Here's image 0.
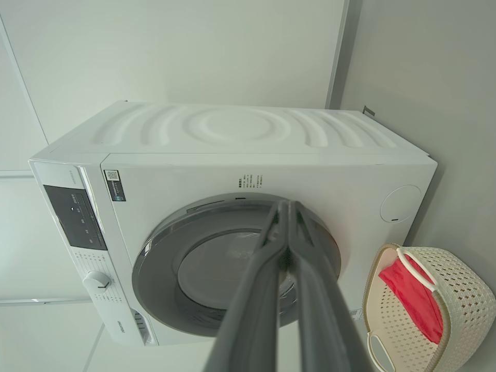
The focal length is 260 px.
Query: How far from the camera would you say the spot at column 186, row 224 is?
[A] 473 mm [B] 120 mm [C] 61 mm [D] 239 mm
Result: [A]
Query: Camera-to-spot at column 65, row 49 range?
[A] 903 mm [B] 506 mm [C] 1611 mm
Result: [A]
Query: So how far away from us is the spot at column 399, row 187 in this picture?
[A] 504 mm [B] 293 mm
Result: [A]
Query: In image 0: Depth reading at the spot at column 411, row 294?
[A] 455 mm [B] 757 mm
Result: [A]
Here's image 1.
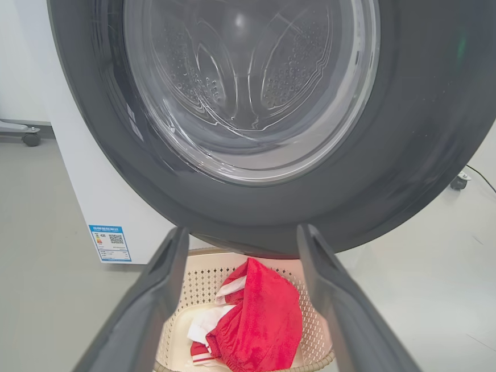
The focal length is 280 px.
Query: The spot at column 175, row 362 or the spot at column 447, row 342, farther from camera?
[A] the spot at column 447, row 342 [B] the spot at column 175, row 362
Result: [A]
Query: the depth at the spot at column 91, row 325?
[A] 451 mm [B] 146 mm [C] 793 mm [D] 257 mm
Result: [A]
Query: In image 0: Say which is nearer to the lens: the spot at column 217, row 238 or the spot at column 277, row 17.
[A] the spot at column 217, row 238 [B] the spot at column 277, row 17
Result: [A]
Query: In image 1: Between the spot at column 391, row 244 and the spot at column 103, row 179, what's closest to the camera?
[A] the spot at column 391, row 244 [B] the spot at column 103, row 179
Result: [B]
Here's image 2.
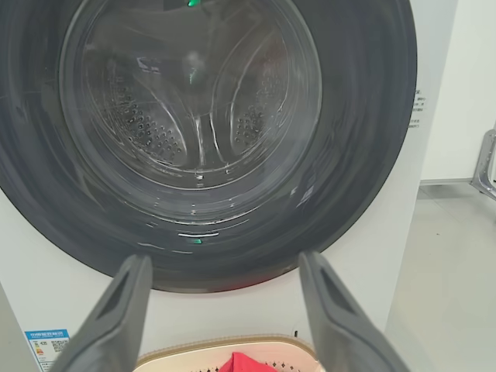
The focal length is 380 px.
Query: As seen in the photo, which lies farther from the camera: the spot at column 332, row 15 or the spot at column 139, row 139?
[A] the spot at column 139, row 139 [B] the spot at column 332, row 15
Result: [A]
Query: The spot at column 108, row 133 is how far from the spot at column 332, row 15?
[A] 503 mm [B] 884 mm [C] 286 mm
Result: [C]
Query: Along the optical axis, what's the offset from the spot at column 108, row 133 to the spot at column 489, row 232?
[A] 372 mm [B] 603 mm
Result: [B]
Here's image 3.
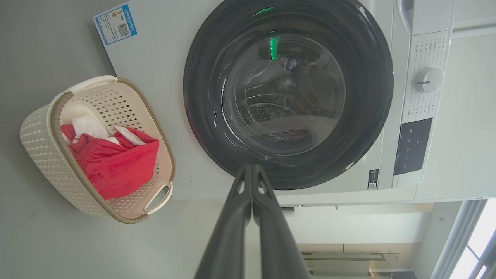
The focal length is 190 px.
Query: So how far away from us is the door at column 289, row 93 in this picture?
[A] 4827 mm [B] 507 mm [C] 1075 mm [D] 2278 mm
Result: [B]
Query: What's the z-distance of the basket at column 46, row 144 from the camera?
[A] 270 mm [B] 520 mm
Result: [A]
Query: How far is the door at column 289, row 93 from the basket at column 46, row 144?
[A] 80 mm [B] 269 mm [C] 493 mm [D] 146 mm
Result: [C]
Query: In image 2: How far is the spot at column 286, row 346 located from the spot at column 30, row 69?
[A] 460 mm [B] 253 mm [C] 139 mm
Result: [A]
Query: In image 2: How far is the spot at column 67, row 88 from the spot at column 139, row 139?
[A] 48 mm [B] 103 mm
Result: [B]
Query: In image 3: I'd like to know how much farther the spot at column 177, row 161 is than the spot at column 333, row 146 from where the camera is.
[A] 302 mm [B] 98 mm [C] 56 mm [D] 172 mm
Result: [B]
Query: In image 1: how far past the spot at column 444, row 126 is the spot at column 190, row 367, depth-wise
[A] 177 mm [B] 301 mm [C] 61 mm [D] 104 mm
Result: [A]
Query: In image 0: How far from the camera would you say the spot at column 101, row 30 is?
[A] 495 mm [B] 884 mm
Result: [B]
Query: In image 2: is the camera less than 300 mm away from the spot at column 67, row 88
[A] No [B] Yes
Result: [A]
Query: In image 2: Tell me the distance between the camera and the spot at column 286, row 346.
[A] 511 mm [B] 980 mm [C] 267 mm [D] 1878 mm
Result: [A]
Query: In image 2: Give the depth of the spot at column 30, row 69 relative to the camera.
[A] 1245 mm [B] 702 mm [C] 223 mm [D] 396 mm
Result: [D]
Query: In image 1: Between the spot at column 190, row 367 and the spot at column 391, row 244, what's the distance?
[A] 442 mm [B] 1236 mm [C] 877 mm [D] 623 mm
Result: [D]
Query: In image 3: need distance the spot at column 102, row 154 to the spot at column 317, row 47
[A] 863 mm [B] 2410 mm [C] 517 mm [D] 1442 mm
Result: [C]
